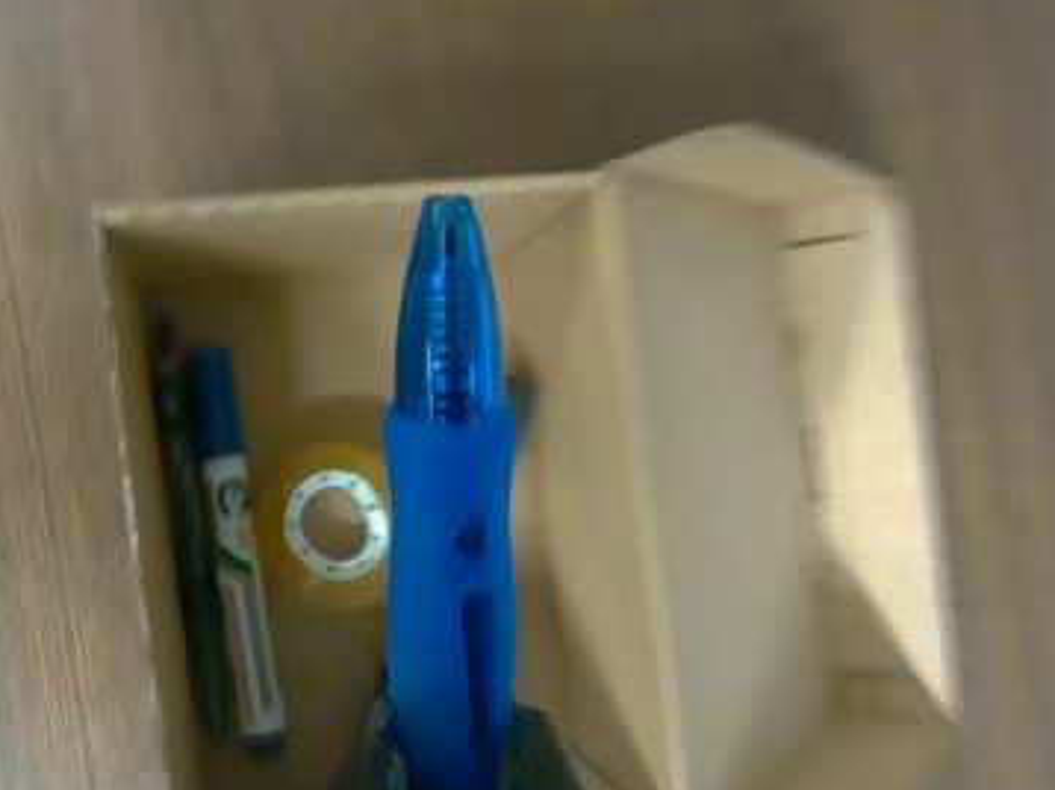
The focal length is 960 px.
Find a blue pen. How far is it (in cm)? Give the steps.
Location: (452, 420)
Endpoints: (390, 565), (511, 565)
Size in pixels = 511 - 390 = 121 px
Physical size ≈ 1.0 cm
Depth = focal length × physical size / size in pixels = 960 × 1.0 / 121 = 7.9 cm
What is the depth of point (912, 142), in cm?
40.4
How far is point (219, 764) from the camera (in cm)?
32.5
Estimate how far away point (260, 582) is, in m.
0.32
